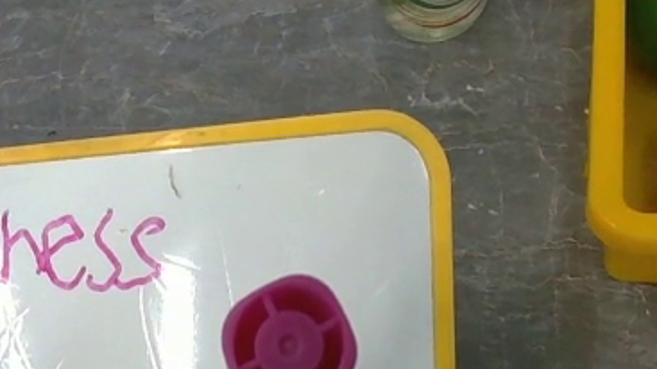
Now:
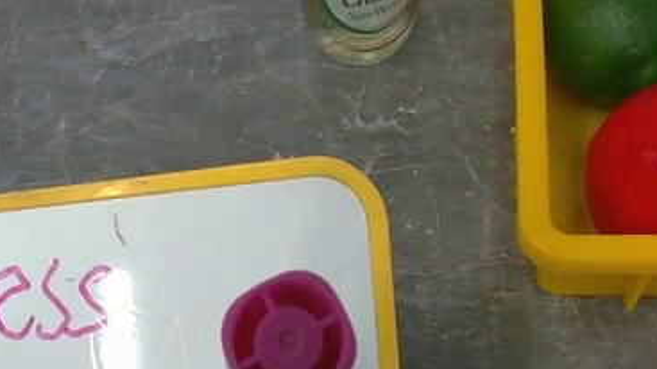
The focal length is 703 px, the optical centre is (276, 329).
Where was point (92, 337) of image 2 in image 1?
[141, 290]
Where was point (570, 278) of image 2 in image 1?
[640, 263]
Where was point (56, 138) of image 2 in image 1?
[119, 109]
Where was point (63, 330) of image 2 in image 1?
[113, 281]
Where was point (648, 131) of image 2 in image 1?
out of view
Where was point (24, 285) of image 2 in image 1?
[77, 235]
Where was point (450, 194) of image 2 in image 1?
[516, 175]
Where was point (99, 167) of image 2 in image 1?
hidden
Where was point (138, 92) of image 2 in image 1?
[203, 65]
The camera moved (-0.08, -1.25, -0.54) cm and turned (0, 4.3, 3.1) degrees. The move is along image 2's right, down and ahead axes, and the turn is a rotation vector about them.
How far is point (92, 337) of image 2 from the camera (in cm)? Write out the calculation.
Same point in image 1: (141, 290)
Lens distortion: small
With the camera's turn undone = (141, 290) rotated by (0, -4.3, -3.1) degrees = (83, 298)
Shift in y = 298 − 337 = -39 px
Pixels from centre = 298 − 329 = -31 px
Depth = (focal length × move down − pixels from centre × move ahead) / shift = (703 × (-1.25) − (-31) × (-0.54)) / (-39) = (-878.75 − 16.74) / (-39) = -895.49 / (-39) = 23.0 cm
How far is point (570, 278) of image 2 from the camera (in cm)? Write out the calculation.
Same point in image 1: (640, 263)
Lens distortion: small
With the camera's turn undone = (640, 263) rotated by (0, -4.3, -3.1) degrees = (572, 248)
Shift in y = 248 − 278 = -30 px
Pixels from centre = 248 − 329 = -81 px
Depth = (focal length × move down − pixels from centre × move ahead) / shift = (703 × (-1.25) − (-81) × (-0.54)) / (-30) = (-878.75 − 43.74) / (-30) = -922.49 / (-30) = 30.7 cm
